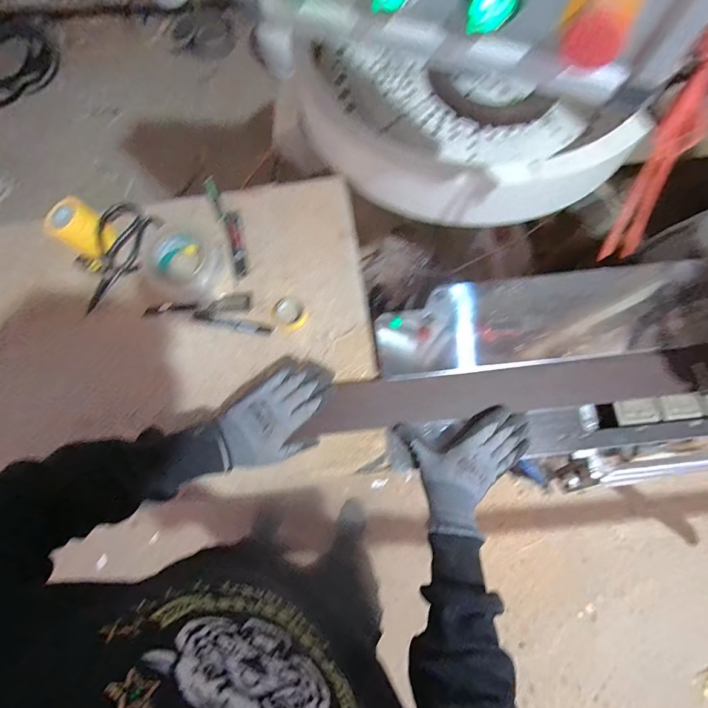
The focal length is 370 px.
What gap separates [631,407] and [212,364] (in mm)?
639

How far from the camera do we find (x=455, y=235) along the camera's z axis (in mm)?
1653

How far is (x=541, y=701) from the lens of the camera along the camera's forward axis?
127.6 centimetres

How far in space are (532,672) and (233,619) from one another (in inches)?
59.80

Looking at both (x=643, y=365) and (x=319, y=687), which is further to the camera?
(x=643, y=365)

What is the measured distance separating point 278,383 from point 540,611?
57.02 inches

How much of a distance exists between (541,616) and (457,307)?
139.2cm

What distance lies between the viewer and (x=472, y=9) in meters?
0.27

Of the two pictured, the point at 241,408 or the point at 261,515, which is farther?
the point at 261,515

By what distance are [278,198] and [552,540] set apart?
147.9cm

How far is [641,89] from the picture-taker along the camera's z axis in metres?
0.29

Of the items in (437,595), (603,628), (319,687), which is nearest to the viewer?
(319,687)

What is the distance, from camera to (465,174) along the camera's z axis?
55.4cm

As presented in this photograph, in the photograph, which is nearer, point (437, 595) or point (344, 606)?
point (437, 595)

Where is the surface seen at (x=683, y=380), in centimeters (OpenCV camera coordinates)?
(47.7, 3.8, 53.8)

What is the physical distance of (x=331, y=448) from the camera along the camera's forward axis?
541 mm

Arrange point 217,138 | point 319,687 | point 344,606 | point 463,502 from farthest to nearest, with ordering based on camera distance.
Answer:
1. point 217,138
2. point 344,606
3. point 463,502
4. point 319,687

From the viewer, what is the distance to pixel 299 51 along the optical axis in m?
0.64

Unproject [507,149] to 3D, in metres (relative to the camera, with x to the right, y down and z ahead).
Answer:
(0.271, -0.360, 0.656)

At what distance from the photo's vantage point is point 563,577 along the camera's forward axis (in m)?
1.37

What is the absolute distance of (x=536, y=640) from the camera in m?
1.34

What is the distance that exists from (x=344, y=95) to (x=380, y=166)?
0.533ft

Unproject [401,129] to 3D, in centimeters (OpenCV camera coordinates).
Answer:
(8.7, -41.2, 68.2)
